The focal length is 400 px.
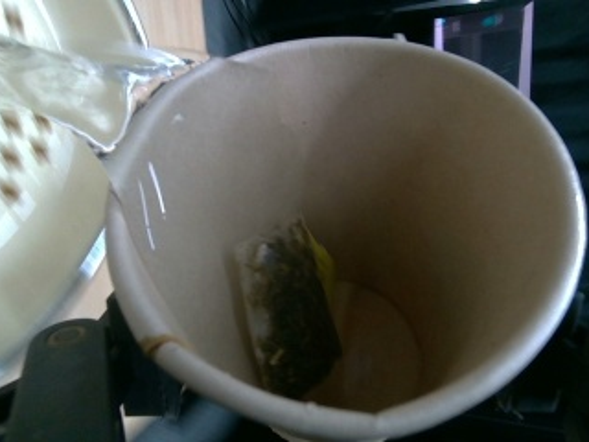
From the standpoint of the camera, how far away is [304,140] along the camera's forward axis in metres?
0.119

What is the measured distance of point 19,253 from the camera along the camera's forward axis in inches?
9.21

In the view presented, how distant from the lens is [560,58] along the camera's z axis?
168.4 centimetres

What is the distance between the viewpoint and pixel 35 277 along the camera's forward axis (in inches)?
9.61

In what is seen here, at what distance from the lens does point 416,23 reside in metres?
1.569

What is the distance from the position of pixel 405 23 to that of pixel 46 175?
162.1cm

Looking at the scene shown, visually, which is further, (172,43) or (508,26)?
(508,26)

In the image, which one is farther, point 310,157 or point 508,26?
point 508,26

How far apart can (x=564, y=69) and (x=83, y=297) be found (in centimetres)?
204.1

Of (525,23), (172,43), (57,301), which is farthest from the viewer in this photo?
(525,23)

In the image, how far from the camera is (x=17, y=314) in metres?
0.233

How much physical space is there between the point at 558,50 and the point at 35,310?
206.1cm

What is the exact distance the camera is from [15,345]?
233 mm

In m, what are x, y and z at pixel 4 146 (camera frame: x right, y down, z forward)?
(-0.164, -0.042, 0.223)

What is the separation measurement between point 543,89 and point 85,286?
2.018 m

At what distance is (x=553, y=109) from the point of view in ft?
5.795

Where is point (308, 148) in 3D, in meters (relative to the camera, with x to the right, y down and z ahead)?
(0.004, -0.022, 0.122)

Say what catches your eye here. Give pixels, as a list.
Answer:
- paper cup [416, 185]
- wet tea bag [288, 308]
